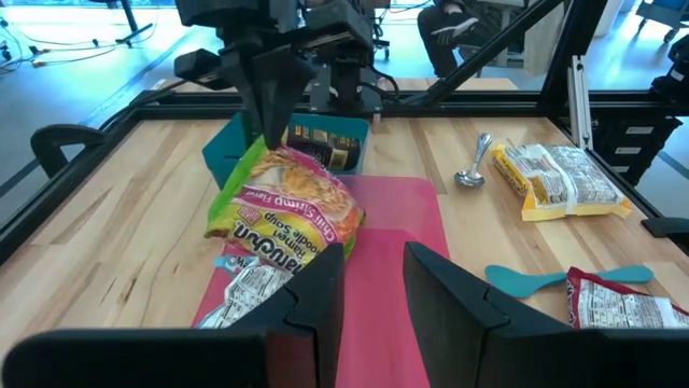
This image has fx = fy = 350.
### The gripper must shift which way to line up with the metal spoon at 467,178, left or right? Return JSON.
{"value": "right"}

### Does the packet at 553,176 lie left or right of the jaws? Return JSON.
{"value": "right"}

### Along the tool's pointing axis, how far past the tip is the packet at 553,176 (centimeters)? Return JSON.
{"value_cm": 30.8}

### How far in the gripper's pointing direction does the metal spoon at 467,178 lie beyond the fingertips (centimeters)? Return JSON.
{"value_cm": 34.5}

